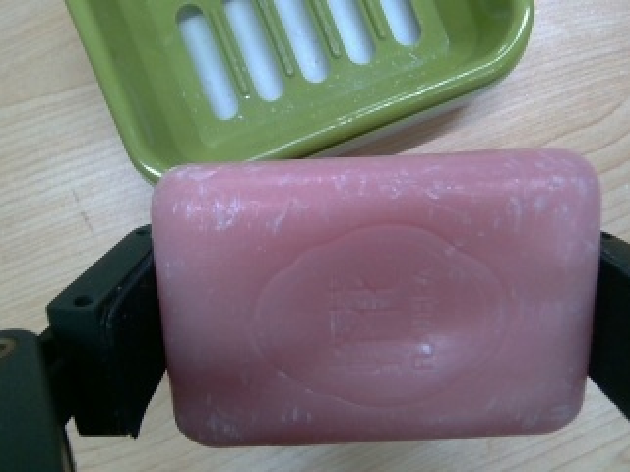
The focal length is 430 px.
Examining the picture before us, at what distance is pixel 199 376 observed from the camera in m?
0.08

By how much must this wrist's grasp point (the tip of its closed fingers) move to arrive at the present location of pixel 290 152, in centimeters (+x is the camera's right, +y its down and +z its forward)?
(-1.9, -3.3, 1.7)

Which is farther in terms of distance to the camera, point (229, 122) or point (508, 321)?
point (229, 122)

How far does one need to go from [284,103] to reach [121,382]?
0.11 meters

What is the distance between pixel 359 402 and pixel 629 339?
0.05 m

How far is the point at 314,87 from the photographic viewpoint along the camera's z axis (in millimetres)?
153

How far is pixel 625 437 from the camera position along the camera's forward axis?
0.534 ft

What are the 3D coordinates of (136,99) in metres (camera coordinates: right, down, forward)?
(-0.056, -0.043, 0.134)

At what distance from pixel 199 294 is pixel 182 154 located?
8.7 centimetres

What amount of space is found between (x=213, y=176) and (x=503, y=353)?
2.33 inches

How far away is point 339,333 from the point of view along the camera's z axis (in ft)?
0.24

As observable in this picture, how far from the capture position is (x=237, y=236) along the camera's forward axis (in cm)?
7.1

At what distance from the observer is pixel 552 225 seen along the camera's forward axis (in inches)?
2.75

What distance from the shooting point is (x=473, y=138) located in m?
0.16

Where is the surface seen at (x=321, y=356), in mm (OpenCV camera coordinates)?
(1, 21, 75)

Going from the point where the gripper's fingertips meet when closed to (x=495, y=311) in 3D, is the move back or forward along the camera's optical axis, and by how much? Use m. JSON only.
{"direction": "back", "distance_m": 0.040}

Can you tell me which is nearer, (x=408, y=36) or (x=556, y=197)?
(x=556, y=197)

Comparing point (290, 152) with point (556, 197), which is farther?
point (290, 152)

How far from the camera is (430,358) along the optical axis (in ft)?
0.25

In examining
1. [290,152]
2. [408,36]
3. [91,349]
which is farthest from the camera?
[408,36]

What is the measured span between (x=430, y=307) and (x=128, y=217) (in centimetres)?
13.0

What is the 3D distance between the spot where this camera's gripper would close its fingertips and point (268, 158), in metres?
0.04

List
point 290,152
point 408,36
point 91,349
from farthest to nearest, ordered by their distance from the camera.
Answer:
point 408,36
point 290,152
point 91,349

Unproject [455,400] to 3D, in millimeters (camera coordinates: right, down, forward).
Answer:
(25, 30, 76)

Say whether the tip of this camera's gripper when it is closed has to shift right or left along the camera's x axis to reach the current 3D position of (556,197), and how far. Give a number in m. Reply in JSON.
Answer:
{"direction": "right", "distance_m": 0.028}

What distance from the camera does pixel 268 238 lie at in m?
0.07

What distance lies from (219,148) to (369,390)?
0.11 meters
